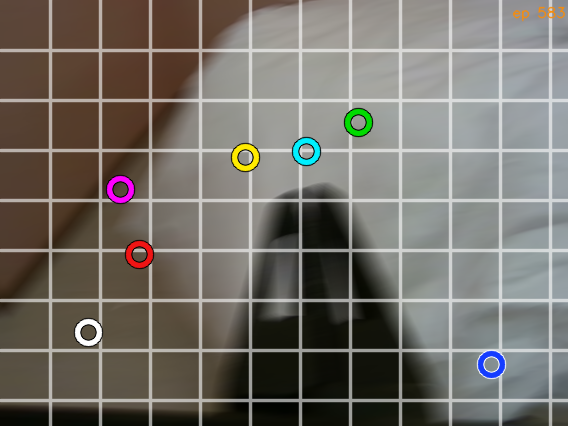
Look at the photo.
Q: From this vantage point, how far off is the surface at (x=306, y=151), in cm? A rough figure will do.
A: around 48 centimeters
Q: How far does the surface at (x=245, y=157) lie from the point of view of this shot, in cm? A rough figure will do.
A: around 49 centimeters
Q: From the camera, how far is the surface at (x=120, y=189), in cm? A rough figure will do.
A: around 157 centimeters
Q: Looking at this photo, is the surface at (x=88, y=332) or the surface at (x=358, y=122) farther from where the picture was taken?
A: the surface at (x=88, y=332)
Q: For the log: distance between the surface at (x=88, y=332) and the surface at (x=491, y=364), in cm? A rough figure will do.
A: around 97 centimeters
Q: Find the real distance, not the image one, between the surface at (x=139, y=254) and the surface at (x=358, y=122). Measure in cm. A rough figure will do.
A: around 96 centimeters
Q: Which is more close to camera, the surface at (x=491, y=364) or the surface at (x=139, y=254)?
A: the surface at (x=491, y=364)
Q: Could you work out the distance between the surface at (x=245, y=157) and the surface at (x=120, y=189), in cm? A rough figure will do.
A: around 125 centimeters
